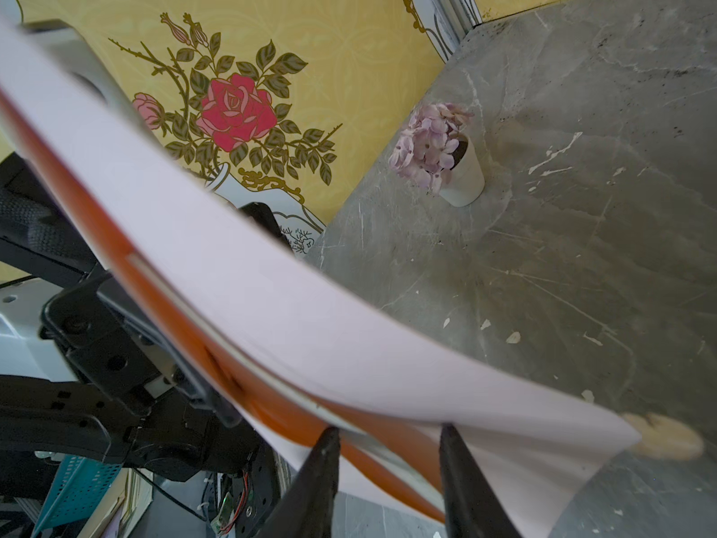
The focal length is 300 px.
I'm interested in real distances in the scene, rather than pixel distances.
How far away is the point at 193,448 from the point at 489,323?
0.343 metres

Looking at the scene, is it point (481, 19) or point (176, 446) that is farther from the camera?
point (481, 19)

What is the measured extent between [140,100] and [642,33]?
67.0cm

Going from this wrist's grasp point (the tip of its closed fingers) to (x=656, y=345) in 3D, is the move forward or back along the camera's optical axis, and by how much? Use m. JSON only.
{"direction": "forward", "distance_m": 0.089}

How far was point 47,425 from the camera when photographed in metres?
0.296

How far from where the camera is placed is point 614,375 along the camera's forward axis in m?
0.192

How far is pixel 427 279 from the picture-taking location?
35.4cm

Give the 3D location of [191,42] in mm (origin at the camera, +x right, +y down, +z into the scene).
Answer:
(-256, -326, 491)

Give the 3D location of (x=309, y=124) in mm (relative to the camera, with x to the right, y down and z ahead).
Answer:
(-92, -261, 599)

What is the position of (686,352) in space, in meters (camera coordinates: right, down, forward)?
(0.206, 0.049, 0.172)

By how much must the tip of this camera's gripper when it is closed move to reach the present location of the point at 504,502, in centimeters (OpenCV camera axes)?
(5.1, 3.8, 2.3)

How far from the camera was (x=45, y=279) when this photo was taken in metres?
0.210

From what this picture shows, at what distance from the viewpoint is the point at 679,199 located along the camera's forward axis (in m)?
0.212

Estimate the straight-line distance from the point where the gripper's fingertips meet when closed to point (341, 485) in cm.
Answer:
4.2

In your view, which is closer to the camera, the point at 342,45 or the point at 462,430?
the point at 462,430

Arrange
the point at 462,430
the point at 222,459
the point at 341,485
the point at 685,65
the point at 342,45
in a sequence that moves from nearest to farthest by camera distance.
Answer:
the point at 462,430
the point at 341,485
the point at 685,65
the point at 222,459
the point at 342,45

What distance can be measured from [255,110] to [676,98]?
57.3 cm

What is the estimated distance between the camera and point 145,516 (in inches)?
21.93

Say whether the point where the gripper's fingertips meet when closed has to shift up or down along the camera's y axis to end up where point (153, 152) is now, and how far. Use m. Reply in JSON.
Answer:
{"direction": "up", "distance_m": 0.072}

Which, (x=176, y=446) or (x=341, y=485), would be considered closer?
(x=341, y=485)

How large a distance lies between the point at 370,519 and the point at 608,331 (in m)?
0.246

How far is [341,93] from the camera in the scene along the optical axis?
0.601 meters

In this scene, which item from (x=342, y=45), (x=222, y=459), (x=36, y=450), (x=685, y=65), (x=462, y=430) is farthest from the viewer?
(x=342, y=45)

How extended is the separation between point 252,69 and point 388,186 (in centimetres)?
29.7

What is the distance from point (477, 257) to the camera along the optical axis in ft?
1.047

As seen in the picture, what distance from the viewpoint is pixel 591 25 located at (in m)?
0.365

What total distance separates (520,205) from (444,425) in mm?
290
